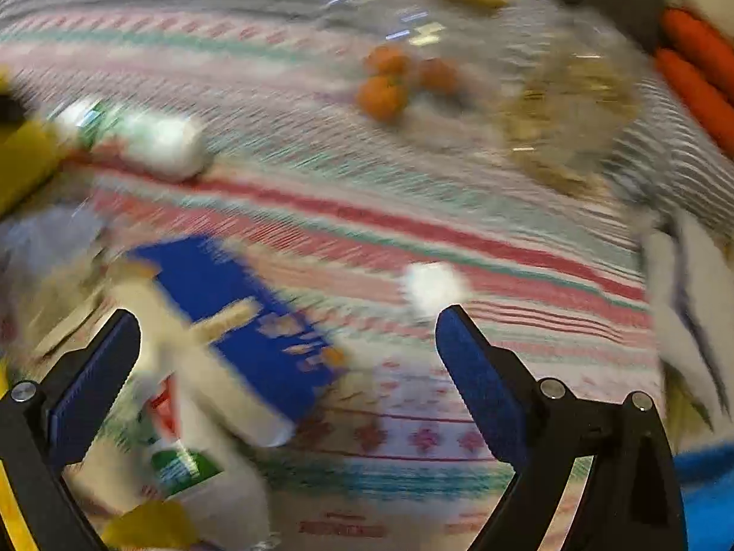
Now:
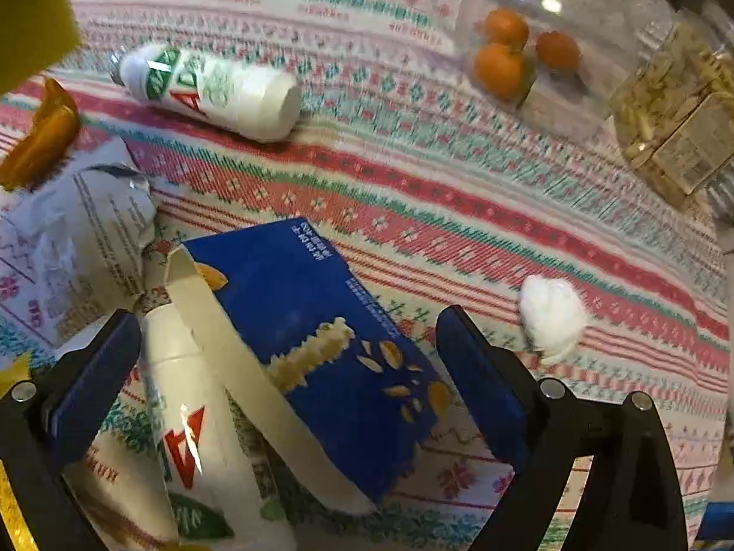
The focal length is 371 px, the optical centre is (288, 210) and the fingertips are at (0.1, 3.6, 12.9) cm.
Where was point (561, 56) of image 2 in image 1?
[441, 80]
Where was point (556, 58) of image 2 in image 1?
[436, 82]
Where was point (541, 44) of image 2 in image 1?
[423, 72]
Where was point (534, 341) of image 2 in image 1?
[422, 316]
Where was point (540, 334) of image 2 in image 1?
[427, 310]
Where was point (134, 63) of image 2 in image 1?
[66, 120]
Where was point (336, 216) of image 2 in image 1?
[241, 232]
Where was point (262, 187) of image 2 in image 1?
[180, 214]
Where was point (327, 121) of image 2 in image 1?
[230, 158]
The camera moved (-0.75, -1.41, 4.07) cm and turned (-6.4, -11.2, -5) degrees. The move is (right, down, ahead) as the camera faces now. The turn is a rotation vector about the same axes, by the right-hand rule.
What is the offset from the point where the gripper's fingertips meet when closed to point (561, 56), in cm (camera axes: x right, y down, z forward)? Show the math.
Same point in image 1: (441, 80)
Lens distortion: too large to triangulate
Depth ≈ 20.3 cm
Right of the camera ≈ 20.5 cm
Down from the camera ≈ -11.5 cm
From the fingertips = (right, down, depth) - fingertips = (20.5, -11.5, 20.3) - (0.1, 3.6, 12.9) = (20.4, -15.1, 7.4) cm
Would closing now pinch that exact spot? no
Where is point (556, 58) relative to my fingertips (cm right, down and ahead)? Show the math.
Same point in image 1: (436, 82)
Lens distortion: too large to triangulate
Depth ≈ 20.7 cm
Right of the camera ≈ 20.2 cm
Down from the camera ≈ -11.5 cm
From the fingertips = (right, down, depth) - fingertips = (20.2, -11.5, 20.7) - (0.1, 3.6, 12.9) = (20.1, -15.1, 7.8) cm
Would closing now pinch that exact spot? no
